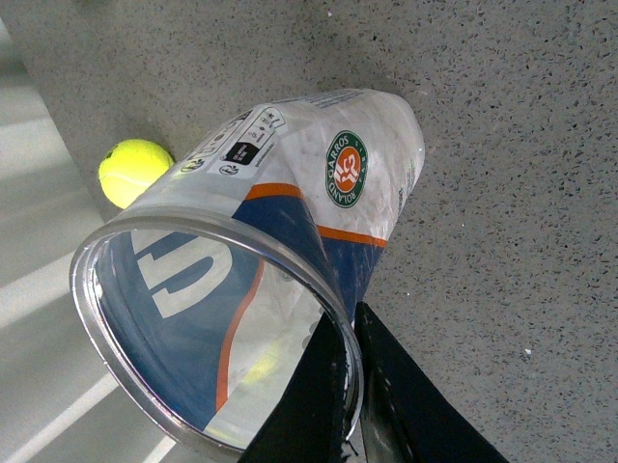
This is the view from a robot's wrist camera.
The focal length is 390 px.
what's the real distance the red-green logo seen at x=347, y=168 to the point at x=562, y=333
In cm, please. Answer in a sentence. Answer: A string stretched from the red-green logo seen at x=347, y=168 to the point at x=562, y=333 would measure 21.5 cm.
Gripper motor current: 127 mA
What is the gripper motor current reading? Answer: The gripper motor current is 127 mA.
How do the point at x=562, y=333 and the point at x=182, y=307 compare, which is closer to the camera? Answer in a sentence. Answer: Of the point at x=562, y=333 and the point at x=182, y=307, the lower depth value goes to the point at x=182, y=307.
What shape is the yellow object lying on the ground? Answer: It is round, like a ball.
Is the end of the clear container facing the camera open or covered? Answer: The end facing the camera is open.
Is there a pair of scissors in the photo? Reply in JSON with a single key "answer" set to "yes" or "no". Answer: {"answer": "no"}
